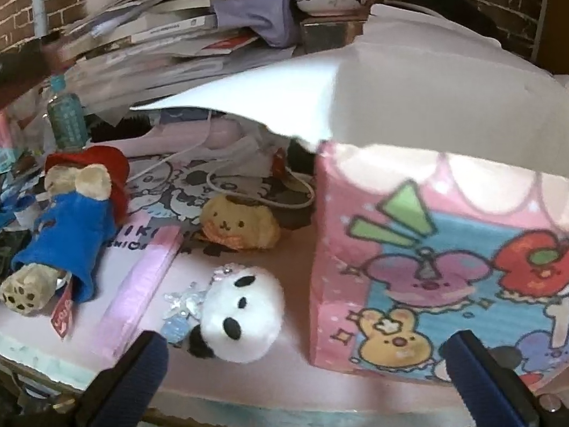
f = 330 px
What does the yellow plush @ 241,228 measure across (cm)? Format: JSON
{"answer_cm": 3.4}
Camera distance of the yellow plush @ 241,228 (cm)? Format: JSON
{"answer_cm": 22.6}
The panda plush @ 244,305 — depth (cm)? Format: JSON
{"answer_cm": 17.2}
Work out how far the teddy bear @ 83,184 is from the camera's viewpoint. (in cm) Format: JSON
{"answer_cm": 18.3}
